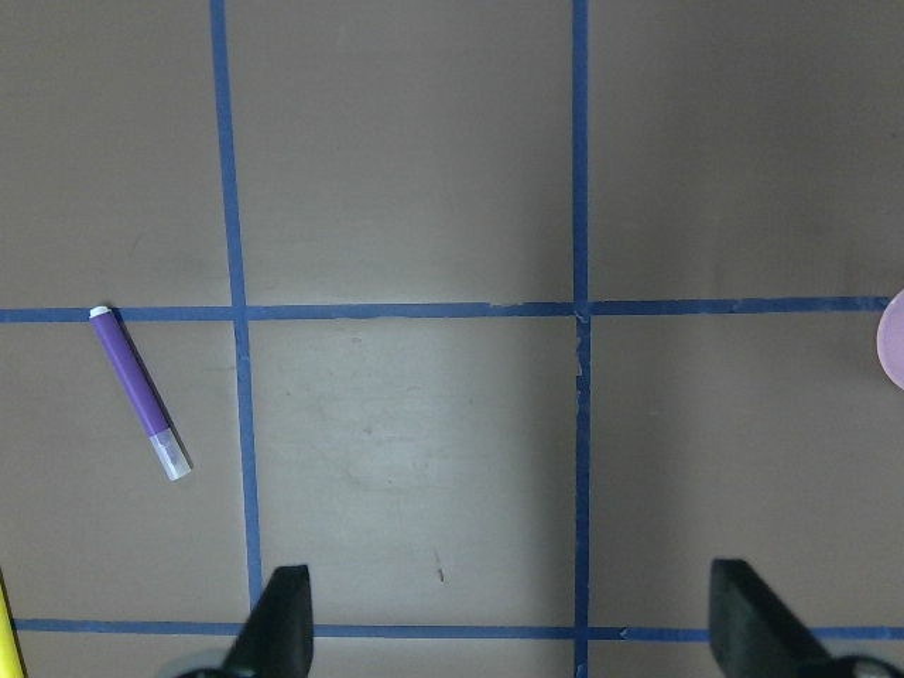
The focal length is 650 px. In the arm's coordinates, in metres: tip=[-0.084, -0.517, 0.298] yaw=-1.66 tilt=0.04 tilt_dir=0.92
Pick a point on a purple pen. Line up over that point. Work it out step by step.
Purple pen: at (108, 331)
Going straight down, the gripper lands at: (491, 383)
Error right in the picture ≈ -0.270 m
Error up in the picture ≈ 0.041 m
Picture right, in the arm's axes = (cos(yaw), sin(yaw)) = (cos(-1.66), sin(-1.66)) = (-0.089, -0.996)
Picture up, in the arm's axes = (-sin(yaw), cos(yaw)) = (0.996, -0.089)
Move = error right · picture right + error up · picture up = -0.270 · (-0.089, -0.996) + 0.041 · (0.996, -0.089) = (0.065, 0.265) m
Target = tip + move = (-0.084, -0.517) + (0.065, 0.265) = (-0.019, -0.252) m
Length of the move = √(0.065² + 0.265²) = 0.273 m
Lined up before moving (within 0.02 m)? 0.273 ≥ 0.02, so no
